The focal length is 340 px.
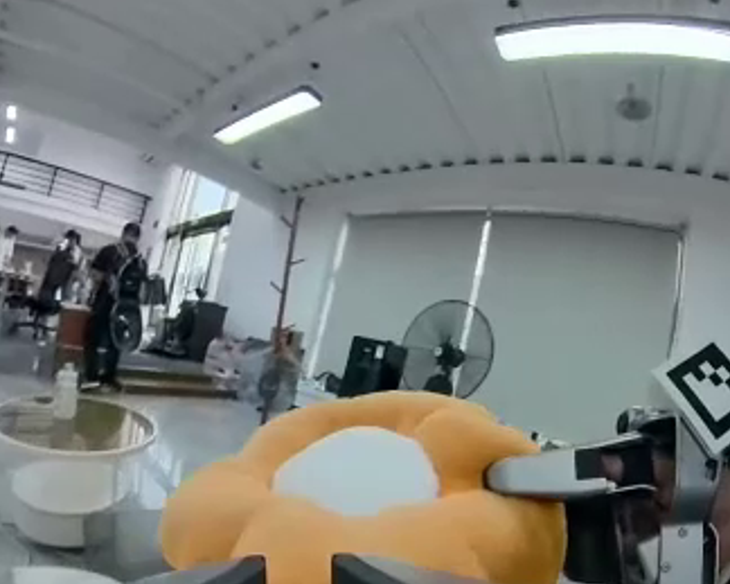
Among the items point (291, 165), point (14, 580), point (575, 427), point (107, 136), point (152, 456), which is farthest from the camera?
point (291, 165)

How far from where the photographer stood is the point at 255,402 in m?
3.582

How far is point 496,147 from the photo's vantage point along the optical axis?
3.103 m

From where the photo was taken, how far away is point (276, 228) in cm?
494.5

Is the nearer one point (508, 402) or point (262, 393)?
point (262, 393)

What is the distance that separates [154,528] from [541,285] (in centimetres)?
334.1

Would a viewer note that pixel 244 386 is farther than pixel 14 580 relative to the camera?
Yes

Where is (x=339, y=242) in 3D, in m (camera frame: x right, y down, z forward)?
(-0.319, -0.635, 4.436)

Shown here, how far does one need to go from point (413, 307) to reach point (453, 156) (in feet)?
5.112

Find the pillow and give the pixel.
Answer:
(363, 499)

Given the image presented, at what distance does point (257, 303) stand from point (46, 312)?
9.253ft

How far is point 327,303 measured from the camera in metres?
4.320

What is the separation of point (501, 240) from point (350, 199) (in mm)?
1869

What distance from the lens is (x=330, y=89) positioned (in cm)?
277.5

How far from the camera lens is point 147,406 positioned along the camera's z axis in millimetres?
2515

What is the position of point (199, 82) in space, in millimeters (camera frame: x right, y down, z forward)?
(-1337, -1937, 2721)

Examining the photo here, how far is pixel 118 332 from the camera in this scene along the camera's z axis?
251.2cm

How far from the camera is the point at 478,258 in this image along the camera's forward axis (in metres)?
3.486
